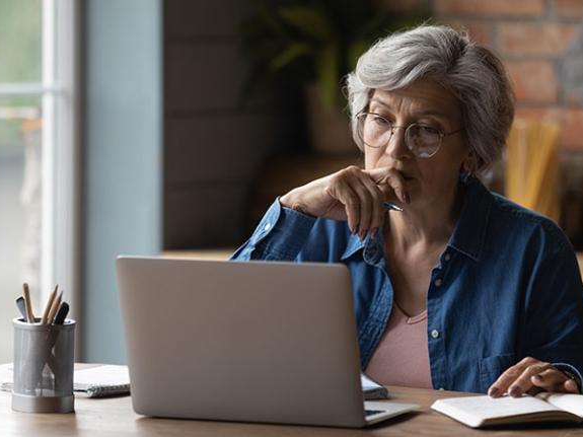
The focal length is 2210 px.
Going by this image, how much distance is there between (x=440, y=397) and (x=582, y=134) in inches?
123

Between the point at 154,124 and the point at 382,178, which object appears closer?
the point at 382,178

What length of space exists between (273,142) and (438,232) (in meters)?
2.83

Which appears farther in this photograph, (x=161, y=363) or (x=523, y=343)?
(x=523, y=343)

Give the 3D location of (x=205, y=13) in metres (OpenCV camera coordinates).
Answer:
(-0.25, -0.59, 6.38)

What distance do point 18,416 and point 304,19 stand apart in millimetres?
3443

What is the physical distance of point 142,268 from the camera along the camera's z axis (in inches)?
122

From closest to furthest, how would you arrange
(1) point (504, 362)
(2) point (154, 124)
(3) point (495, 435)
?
(3) point (495, 435)
(1) point (504, 362)
(2) point (154, 124)

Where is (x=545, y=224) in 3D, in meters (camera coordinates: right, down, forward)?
(0.47, 0.01, 4.05)

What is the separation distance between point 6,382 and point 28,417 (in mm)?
433

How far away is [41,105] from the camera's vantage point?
6.32m

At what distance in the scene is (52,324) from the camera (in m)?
3.23

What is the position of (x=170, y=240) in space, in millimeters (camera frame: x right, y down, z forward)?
(-345, 64, 6317)

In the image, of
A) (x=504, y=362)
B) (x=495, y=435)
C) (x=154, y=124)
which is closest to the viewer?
(x=495, y=435)

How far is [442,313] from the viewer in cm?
393

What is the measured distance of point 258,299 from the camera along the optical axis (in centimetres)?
301

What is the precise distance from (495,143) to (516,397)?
95 cm

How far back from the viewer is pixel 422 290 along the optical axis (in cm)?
406

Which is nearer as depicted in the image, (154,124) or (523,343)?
(523,343)

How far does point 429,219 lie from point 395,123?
0.82ft

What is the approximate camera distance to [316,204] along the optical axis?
12.9 feet

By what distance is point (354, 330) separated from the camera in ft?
9.77

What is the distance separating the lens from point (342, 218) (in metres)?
3.98
